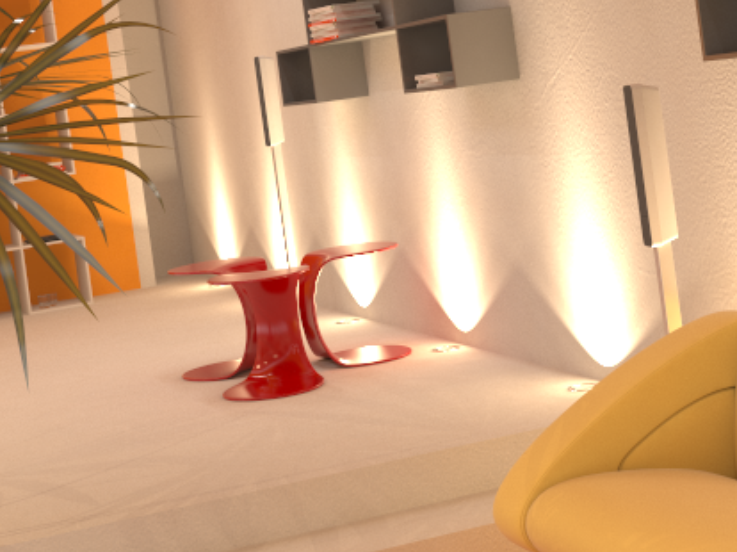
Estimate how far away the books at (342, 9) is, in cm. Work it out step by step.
Edges: (307, 13), (377, 5)
Physical span ≈ 30.5 cm
Apparent span = sqrt((377 - 307)^2 + (13 - 5)^2) = 70 px
Focal length ≈ 1580 px
Distance from the camera = focal length * physical span / apparent span = 1580 * 30.5 / 70 = 688.4 cm
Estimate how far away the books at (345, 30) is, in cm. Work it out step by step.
Edges: (310, 36), (376, 24)
Physical span ≈ 29.1 cm
Apparent span = sqrt((376 - 310)^2 + (36 - 24)^2) = 67 px
Distance from the camera = focal length * physical span / apparent span = 1580 * 29.1 / 67 = 686.2 cm
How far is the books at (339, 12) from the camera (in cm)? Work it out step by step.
Edges: (308, 14), (375, 7)
Physical span ≈ 29.5 cm
Apparent span = sqrt((375 - 308)^2 + (14 - 7)^2) = 67 px
Distance from the camera = focal length * physical span / apparent span = 1580 * 29.5 / 67 = 695.7 cm
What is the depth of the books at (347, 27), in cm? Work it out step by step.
Edges: (309, 31), (377, 24)
Physical span ≈ 29.6 cm
Apparent span = sqrt((377 - 309)^2 + (31 - 24)^2) = 68 px
Distance from the camera = focal length * physical span / apparent span = 1580 * 29.6 / 68 = 687.8 cm
